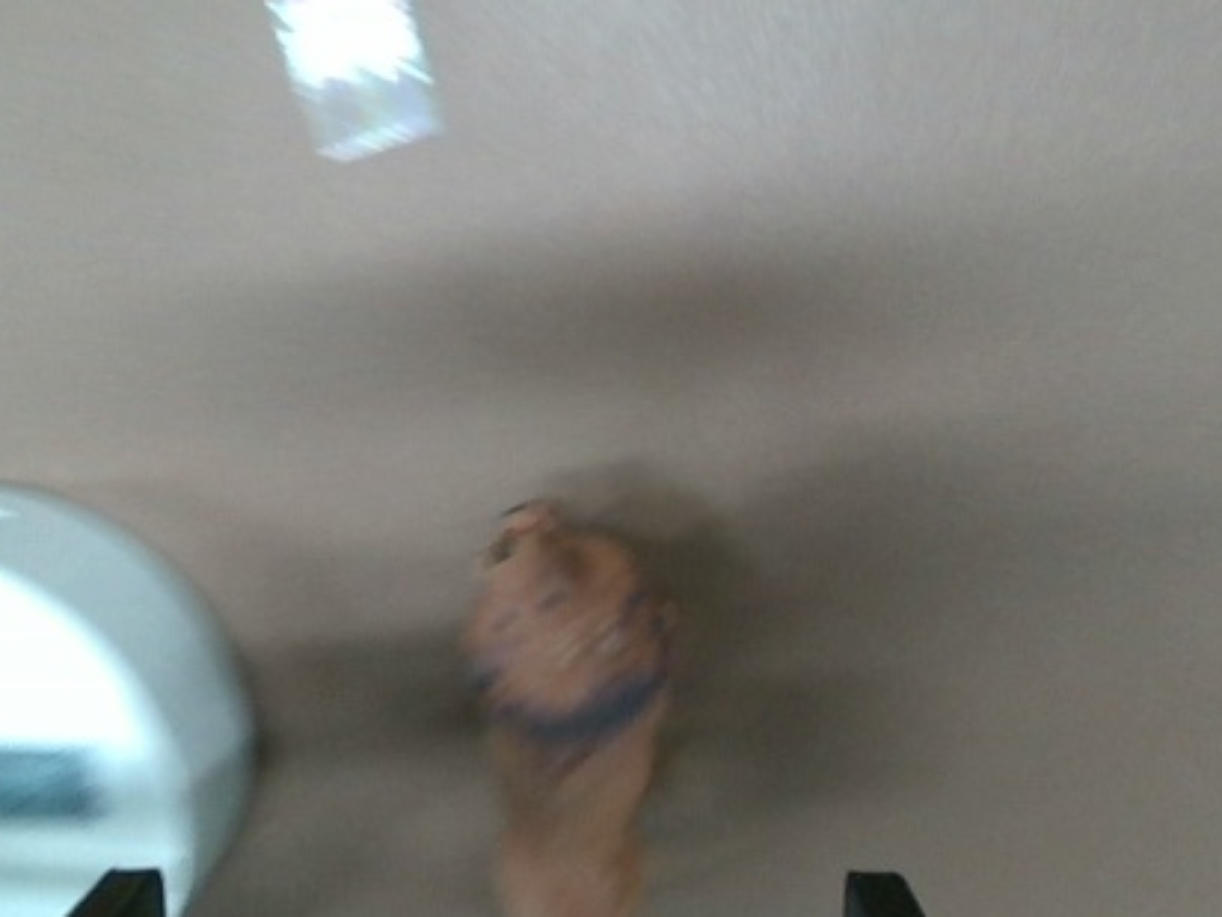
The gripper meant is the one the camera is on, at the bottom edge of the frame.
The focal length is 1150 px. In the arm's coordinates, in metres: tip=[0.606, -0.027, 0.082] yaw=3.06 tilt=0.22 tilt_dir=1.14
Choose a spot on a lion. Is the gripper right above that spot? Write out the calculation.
Lion: at (567, 734)
Where the gripper would land: (532, 787)
Offset right in the picture ≈ 0.008 m
Offset up in the picture ≈ 0.016 m
Picture right, in the arm's axes = (cos(yaw), sin(yaw)) = (cos(3.06), sin(3.06)) = (-0.997, 0.082)
Picture up, in the arm's axes = (-sin(yaw), cos(yaw)) = (-0.082, -0.997)
Move = offset right × picture right + offset up × picture up = 0.008 × (-0.997, 0.082) + 0.016 × (-0.082, -0.997) = (-0.009, -0.015) m
New position = tip + move = (0.606, -0.027) + (-0.009, -0.015) = (0.597, -0.042) m
Length of the move = √((-0.009)² + (-0.015)²) = 0.017 m
Lined up (within 0.02 m)? 0.017 < 0.02, so yes
